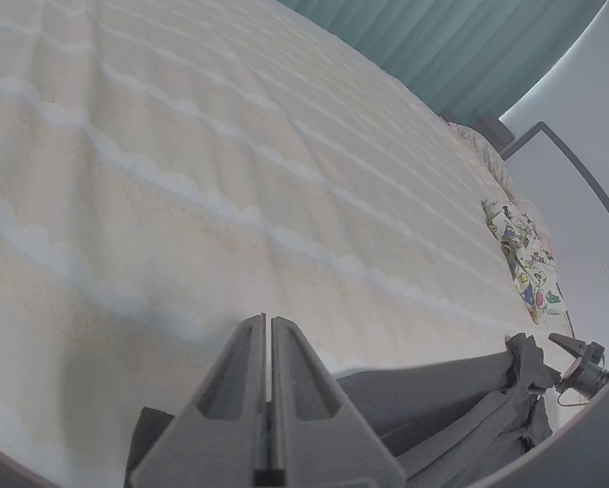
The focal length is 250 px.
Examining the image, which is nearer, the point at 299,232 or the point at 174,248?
the point at 174,248

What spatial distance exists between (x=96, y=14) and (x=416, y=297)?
0.470 m

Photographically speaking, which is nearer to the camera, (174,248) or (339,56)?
(174,248)

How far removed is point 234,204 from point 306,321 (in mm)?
87

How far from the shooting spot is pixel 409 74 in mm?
1276

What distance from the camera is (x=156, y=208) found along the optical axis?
12.6 cm

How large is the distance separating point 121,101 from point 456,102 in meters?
1.957

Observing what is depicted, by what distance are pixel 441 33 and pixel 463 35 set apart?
0.158 metres

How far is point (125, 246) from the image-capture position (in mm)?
107

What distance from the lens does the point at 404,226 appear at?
288 millimetres

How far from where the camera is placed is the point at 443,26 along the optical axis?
1.002 metres

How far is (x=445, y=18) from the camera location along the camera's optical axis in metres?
0.960

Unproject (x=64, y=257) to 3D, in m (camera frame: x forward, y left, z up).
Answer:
(0.085, 0.109, -0.012)

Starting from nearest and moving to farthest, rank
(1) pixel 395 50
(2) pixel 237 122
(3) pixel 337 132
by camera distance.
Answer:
1. (2) pixel 237 122
2. (3) pixel 337 132
3. (1) pixel 395 50

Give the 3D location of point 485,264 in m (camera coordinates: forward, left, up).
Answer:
(0.414, -0.329, -0.049)

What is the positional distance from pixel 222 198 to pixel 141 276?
0.073 metres

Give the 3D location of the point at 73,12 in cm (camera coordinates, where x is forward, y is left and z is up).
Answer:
(12.5, 25.3, 24.7)

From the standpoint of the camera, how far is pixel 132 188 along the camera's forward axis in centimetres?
12.0

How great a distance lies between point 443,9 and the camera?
92.1 cm

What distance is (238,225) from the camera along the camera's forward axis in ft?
0.509

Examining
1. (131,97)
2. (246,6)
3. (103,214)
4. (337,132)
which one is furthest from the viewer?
(246,6)

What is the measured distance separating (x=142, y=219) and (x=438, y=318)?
0.271m

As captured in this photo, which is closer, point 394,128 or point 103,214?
point 103,214
